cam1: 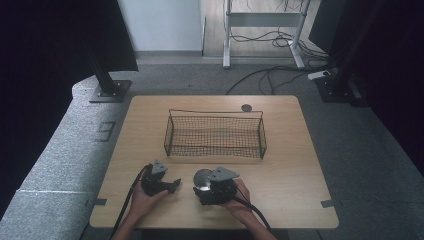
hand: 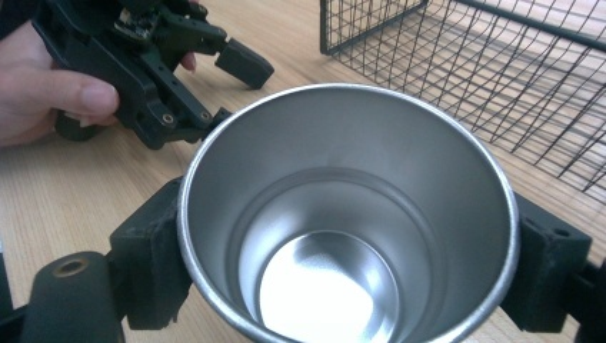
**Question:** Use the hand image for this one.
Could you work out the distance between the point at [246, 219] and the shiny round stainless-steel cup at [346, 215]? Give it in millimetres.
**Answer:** 43

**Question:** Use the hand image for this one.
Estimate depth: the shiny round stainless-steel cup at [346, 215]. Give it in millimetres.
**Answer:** 128

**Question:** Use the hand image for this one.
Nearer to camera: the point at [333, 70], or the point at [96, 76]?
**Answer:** point at [96, 76]

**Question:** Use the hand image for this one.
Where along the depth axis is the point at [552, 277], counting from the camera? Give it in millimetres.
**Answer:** 64

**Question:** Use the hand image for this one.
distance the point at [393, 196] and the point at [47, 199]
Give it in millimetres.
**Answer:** 212

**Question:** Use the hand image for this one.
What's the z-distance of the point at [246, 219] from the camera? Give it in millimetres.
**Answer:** 105

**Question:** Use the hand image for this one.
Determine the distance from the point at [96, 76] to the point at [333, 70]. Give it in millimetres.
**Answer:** 177

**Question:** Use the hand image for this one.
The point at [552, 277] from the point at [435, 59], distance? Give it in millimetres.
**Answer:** 245

